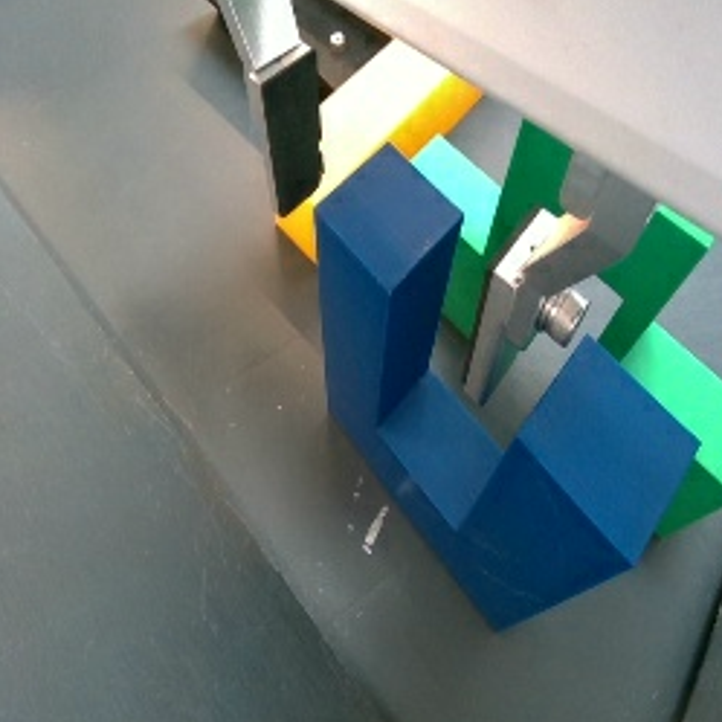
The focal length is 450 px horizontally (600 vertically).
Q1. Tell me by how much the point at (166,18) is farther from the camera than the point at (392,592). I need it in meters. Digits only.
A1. 0.144

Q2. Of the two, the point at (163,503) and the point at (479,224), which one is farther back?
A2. point at (479,224)

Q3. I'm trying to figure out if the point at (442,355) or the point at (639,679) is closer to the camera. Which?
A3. point at (639,679)

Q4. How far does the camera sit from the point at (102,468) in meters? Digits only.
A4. 0.163

